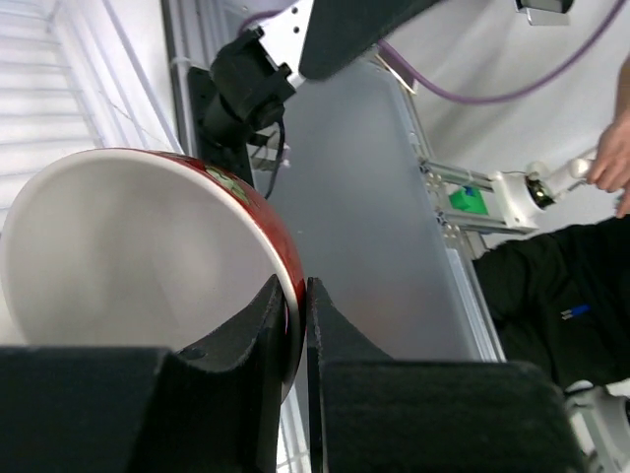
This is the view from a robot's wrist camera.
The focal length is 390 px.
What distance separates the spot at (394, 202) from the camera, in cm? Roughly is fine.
71 centimeters
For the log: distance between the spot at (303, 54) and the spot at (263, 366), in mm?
138 millimeters
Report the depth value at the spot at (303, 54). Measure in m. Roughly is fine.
0.17 meters
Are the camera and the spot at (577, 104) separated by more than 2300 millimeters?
No
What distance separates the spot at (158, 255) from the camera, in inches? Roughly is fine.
7 inches
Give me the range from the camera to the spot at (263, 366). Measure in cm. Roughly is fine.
9 centimeters
